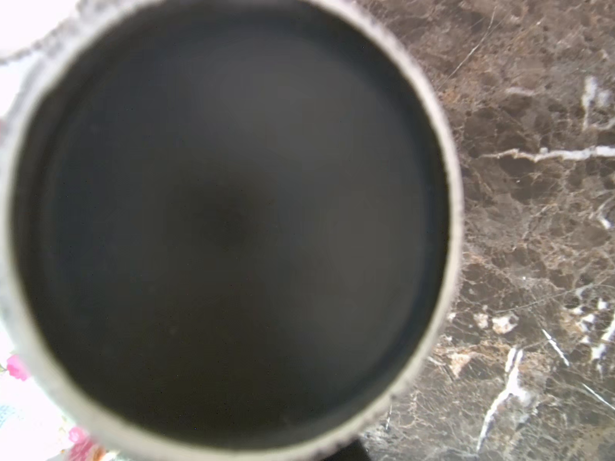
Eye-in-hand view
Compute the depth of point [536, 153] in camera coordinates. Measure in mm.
Around 160 mm.
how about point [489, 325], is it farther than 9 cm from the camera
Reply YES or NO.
YES.
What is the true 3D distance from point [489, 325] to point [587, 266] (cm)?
Around 6.9 cm.
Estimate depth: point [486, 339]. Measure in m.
Around 0.171 m.
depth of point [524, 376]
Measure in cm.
Around 17.7 cm.
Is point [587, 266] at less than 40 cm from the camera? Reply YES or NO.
YES.
